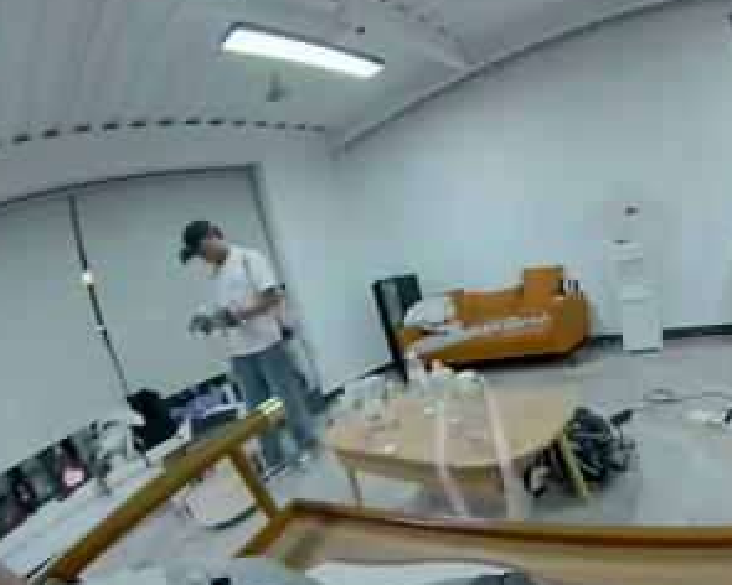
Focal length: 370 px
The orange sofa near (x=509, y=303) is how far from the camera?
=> 10.4 feet
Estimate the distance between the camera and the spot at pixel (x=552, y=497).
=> 3.7 feet
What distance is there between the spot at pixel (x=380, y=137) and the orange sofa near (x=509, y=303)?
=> 7.4 feet
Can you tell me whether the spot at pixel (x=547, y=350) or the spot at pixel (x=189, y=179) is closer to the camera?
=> The spot at pixel (x=547, y=350)
